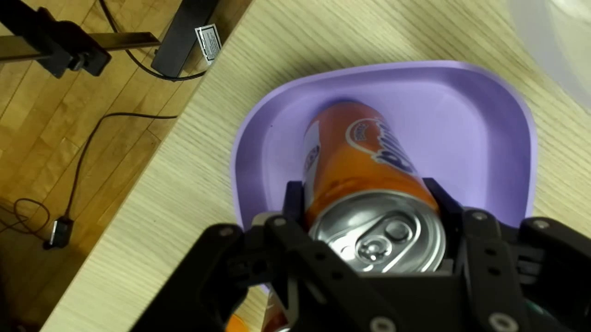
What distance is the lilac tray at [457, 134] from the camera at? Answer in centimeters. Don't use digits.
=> twenty-two centimetres
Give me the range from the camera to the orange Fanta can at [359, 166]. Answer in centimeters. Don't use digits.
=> fourteen centimetres
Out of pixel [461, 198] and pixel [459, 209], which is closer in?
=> pixel [459, 209]
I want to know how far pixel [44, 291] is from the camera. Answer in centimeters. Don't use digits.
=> one hundred thirty-four centimetres
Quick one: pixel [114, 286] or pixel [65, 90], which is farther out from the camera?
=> pixel [65, 90]
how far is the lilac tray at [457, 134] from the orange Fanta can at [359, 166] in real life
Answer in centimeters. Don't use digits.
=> twelve centimetres
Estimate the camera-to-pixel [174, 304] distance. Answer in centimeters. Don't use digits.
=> nine centimetres
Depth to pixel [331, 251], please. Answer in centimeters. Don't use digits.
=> ten centimetres
